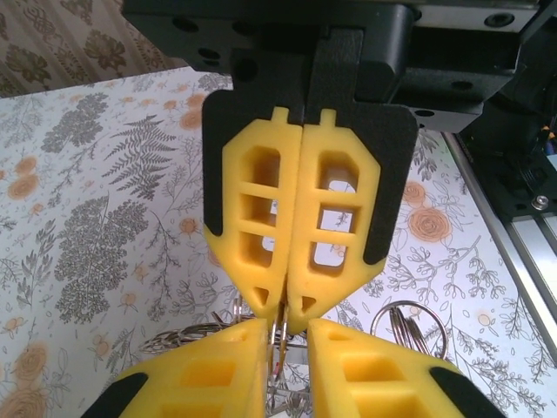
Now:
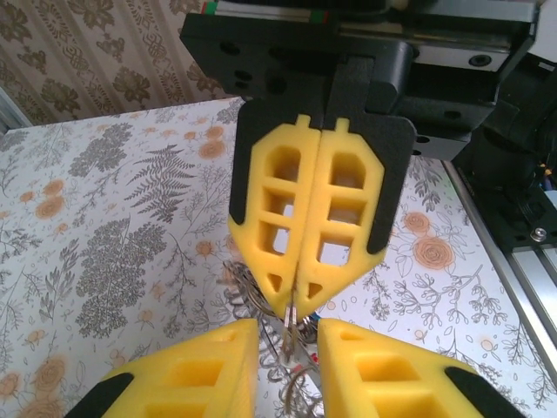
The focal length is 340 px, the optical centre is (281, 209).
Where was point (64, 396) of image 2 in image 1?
[47, 385]
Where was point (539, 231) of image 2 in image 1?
[540, 198]
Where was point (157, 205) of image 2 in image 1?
[138, 182]
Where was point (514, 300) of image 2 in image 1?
[513, 273]
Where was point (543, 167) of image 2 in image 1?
[547, 130]
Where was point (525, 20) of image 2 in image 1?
moved
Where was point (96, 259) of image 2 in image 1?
[74, 240]
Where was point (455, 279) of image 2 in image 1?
[452, 251]
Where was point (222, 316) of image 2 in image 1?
[208, 297]
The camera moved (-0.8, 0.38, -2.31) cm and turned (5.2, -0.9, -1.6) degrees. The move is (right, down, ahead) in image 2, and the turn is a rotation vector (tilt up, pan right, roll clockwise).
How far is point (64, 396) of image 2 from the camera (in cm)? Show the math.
Match in image 1: (47, 385)
Lens distortion: small
Without the rotation = (47, 385) rotated by (-5.2, 0.9, 1.6) degrees = (37, 417)
Disparity in x = 37 - 64 = -27 px
Pixels from centre = 37 - 281 = -244 px
Depth = (focal length * move right - pixels from centre * move ahead) / disparity = (340 * (-0.8) - (-244) * (-2.31)) / (-27) = (-272 - 563.64) / (-27) = -835.64 / (-27) = 30.9 cm
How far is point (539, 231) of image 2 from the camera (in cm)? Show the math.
Match in image 1: (540, 198)
Lens distortion: small
Without the rotation = (540, 198) rotated by (-5.2, 0.9, 1.6) degrees = (549, 236)
Disparity in x = 549 - 539 = 10 px
Pixels from centre = 549 - 281 = 268 px
Depth = (focal length * move right - pixels from centre * move ahead) / disparity = (340 * (-0.8) - 268 * (-2.31)) / 10 = (-272 - (-619.08)) / 10 = 347.08 / 10 = 34.7 cm
